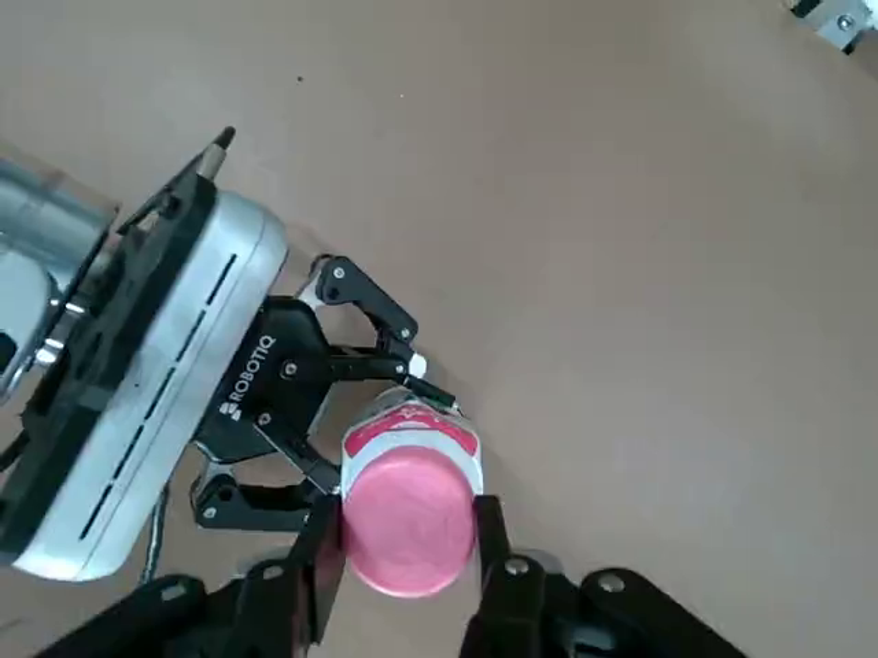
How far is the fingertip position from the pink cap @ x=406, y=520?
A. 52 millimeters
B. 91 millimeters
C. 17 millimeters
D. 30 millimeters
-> C
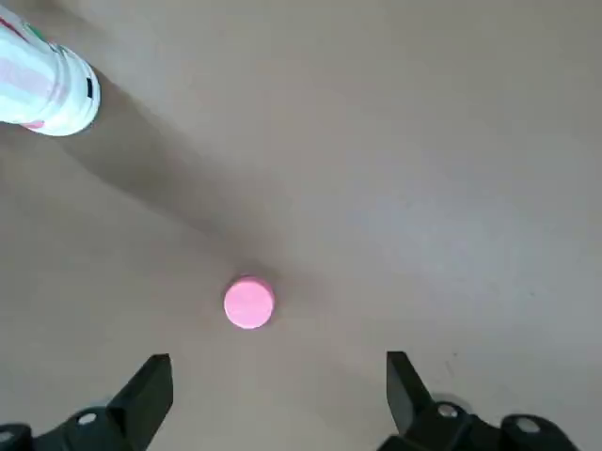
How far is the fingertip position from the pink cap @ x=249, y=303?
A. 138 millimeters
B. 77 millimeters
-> A
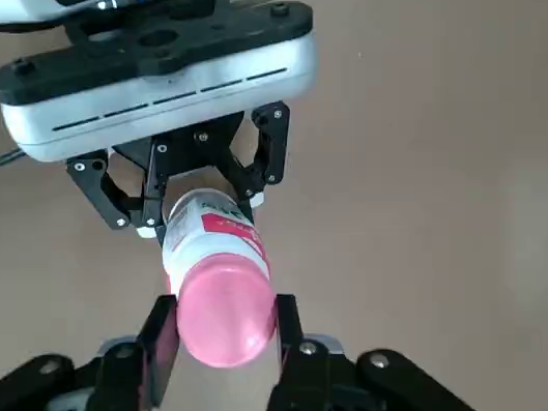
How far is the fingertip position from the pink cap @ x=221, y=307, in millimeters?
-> 13 millimeters
